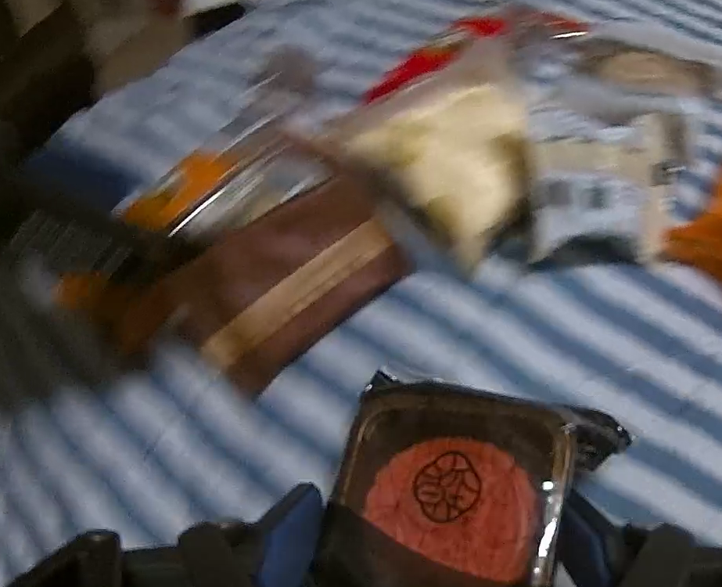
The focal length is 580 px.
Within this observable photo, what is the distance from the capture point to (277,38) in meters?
0.31

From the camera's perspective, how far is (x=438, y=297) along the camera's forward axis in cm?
20.9

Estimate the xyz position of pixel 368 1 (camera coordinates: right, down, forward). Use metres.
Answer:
(0.000, -0.179, 0.325)

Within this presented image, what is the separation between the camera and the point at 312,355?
207mm

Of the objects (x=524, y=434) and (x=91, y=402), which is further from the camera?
(x=91, y=402)

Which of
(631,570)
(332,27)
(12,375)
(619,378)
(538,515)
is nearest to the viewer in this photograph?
(631,570)

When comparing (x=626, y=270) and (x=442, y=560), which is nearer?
(x=442, y=560)

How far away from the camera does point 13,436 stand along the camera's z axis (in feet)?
0.69

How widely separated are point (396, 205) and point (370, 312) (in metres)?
0.05

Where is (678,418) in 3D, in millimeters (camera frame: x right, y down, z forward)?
(105, 40, 169)

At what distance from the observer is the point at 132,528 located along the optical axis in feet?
0.59

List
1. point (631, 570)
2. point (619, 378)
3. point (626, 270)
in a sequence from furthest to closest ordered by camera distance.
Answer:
point (626, 270)
point (619, 378)
point (631, 570)

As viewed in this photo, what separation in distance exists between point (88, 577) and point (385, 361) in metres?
0.14

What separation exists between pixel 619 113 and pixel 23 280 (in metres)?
0.28

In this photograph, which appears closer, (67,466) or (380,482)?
(380,482)

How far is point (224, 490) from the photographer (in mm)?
185

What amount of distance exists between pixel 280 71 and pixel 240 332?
0.15m

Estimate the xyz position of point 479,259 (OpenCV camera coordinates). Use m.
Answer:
(0.042, -0.013, 0.207)

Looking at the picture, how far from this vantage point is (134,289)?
199 mm

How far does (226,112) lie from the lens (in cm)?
28.6

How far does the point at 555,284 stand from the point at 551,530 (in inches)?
4.69

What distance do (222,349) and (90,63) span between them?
1.813ft

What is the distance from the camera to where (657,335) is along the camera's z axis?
7.30 inches
